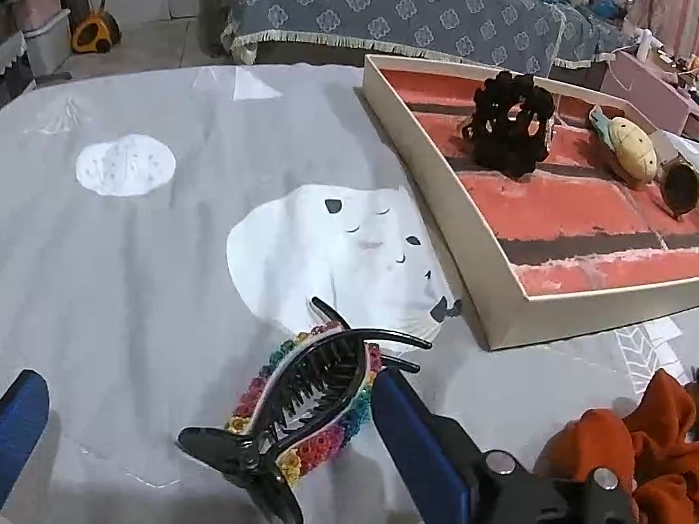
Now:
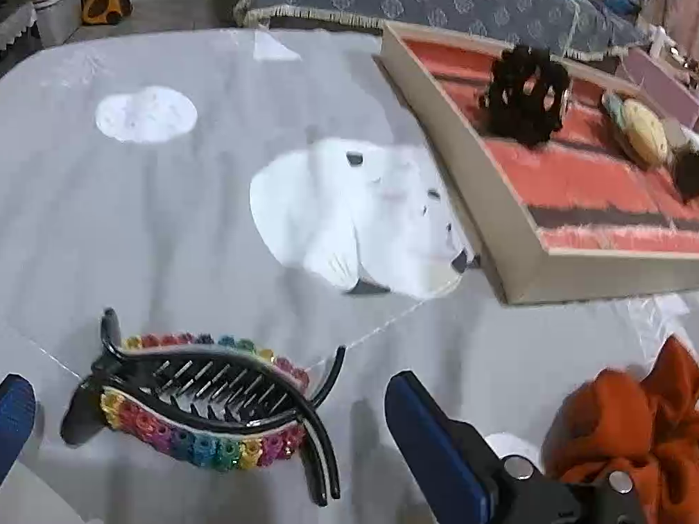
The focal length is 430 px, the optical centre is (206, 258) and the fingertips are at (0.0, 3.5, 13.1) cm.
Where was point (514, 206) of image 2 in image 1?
[494, 251]
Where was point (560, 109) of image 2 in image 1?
[545, 136]
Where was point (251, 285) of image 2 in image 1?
[228, 341]
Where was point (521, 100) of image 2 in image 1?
[504, 130]
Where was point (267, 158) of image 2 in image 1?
[245, 209]
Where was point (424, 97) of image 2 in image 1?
[404, 133]
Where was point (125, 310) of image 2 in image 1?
[105, 366]
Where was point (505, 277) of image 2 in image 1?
[487, 322]
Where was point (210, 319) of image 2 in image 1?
[187, 374]
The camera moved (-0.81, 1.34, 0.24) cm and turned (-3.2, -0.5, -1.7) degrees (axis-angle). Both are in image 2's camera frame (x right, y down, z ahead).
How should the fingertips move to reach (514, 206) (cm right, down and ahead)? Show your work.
In image 1: (494, 251)
Lens distortion: too large to triangulate
Depth by eye ~ 14.1 cm
Right of the camera ~ 12.5 cm
Down from the camera ~ -2.1 cm
Offset = (right, down, depth) - fingertips = (12.5, -2.1, 14.1) - (0.0, 3.5, 13.1) = (12.5, -5.6, 1.0) cm
Is that point where the fingertips would close? no
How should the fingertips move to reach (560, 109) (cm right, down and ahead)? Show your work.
In image 1: (545, 136)
Lens distortion: too large to triangulate
Depth by eye ~ 18.7 cm
Right of the camera ~ 22.1 cm
Down from the camera ~ -9.3 cm
Offset = (right, down, depth) - fingertips = (22.1, -9.3, 18.7) - (0.0, 3.5, 13.1) = (22.1, -12.8, 5.6) cm
Is that point where the fingertips would close? no
